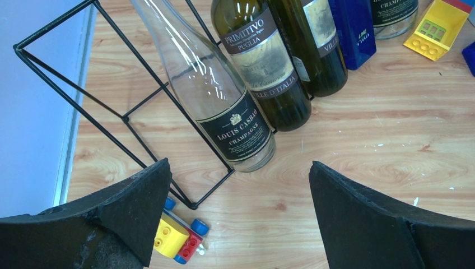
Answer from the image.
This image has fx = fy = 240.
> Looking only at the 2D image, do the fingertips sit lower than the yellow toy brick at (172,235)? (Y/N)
N
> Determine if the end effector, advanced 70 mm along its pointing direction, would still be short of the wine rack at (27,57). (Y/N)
Y
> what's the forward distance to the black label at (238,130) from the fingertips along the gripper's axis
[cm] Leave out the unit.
11.5
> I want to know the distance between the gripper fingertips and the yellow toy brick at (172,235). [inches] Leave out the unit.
7.7
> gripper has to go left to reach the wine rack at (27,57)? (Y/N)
Y
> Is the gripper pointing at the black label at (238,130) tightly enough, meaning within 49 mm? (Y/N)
N
